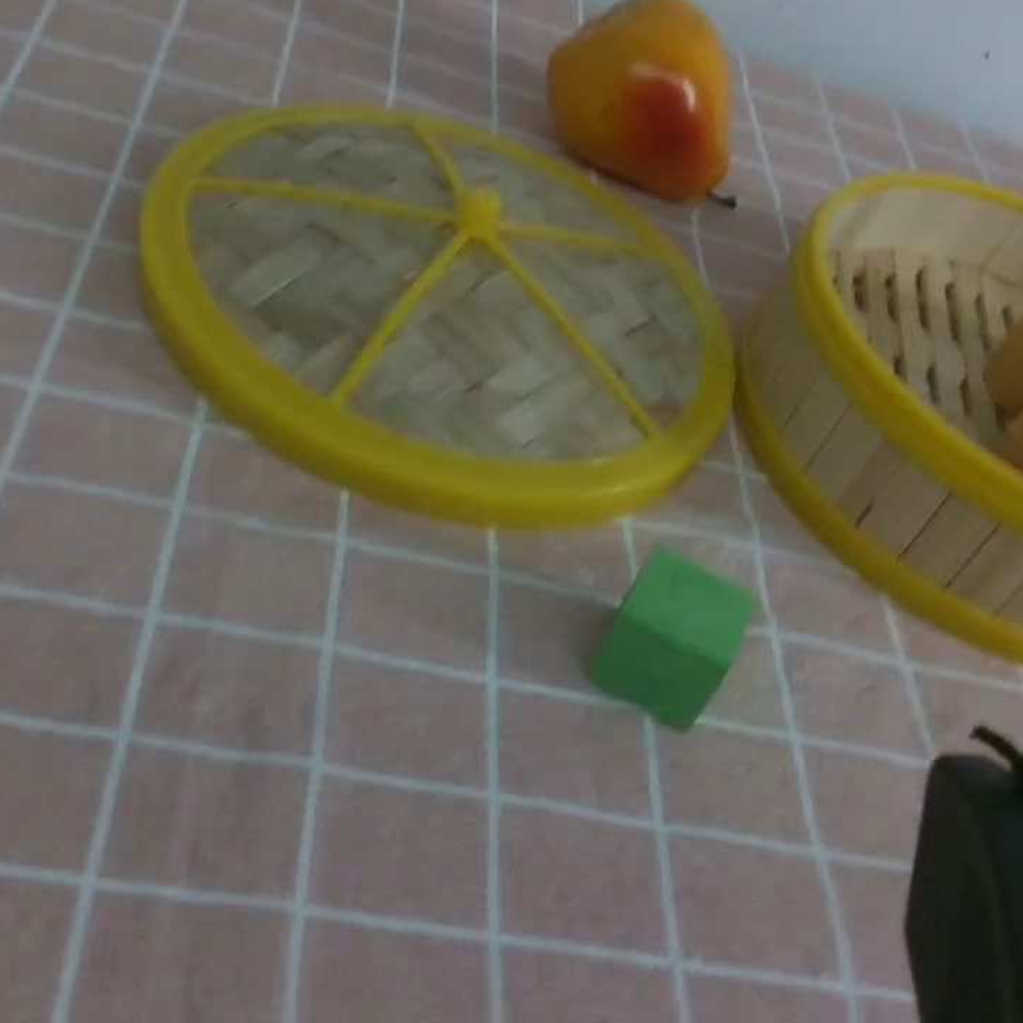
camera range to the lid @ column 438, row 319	0.436 meters
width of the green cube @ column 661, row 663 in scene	0.035 meters
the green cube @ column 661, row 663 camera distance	0.371 meters
